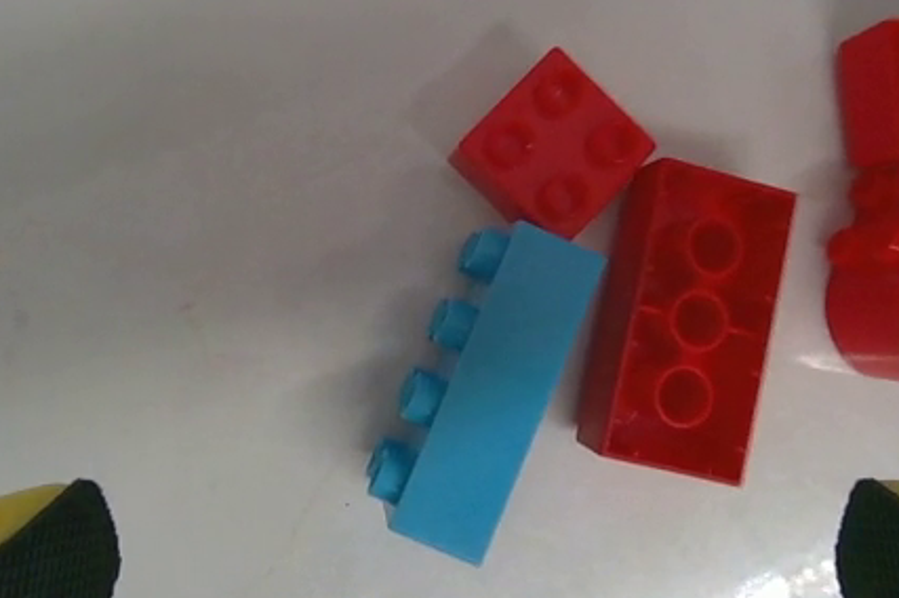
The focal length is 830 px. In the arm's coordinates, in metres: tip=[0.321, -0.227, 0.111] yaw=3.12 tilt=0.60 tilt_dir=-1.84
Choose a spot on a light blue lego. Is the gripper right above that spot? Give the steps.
Light blue lego: pixel (491, 390)
Spot straight below the gripper: (419, 444)
Gap right in the picture ≈ 0.014 m
Gap up in the picture ≈ 0.009 m
Picture right, in the arm's axes = (cos(yaw), sin(yaw)) = (cos(3.12), sin(3.12)) = (-1.000, 0.022)
Picture up, in the arm's axes = (-sin(yaw), cos(yaw)) = (-0.022, -1.000)
Move = gap right × picture right + gap up × picture up = 0.014 × (-1.000, 0.022) + 0.009 × (-0.022, -1.000) = (-0.014, -0.009) m
Goal = tip + move = (0.321, -0.227) + (-0.014, -0.009) = (0.307, -0.236) m
Length of the move = √((-0.014)² + (-0.009)²) = 0.017 m
Lined up (within 0.02 m)? 0.017 < 0.02, so yes
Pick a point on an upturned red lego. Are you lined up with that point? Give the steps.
Upturned red lego: pixel (691, 319)
Spot straight below the gripper: (419, 444)
Gap right in the picture ≈ 0.059 m
Gap up in the picture ≈ 0.022 m
Picture right, in the arm's axes = (cos(yaw), sin(yaw)) = (cos(3.12), sin(3.12)) = (-1.000, 0.022)
Picture up, in the arm's axes = (-sin(yaw), cos(yaw)) = (-0.022, -1.000)
Move = gap right × picture right + gap up × picture up = 0.059 × (-1.000, 0.022) + 0.022 × (-0.022, -1.000) = (-0.059, -0.021) m
Goal = tip + move = (0.321, -0.227) + (-0.059, -0.021) = (0.262, -0.248) m
Length of the move = √((-0.059)² + (-0.021)²) = 0.063 m
Lined up (within 0.02 m)? 0.063 ≥ 0.02, so no
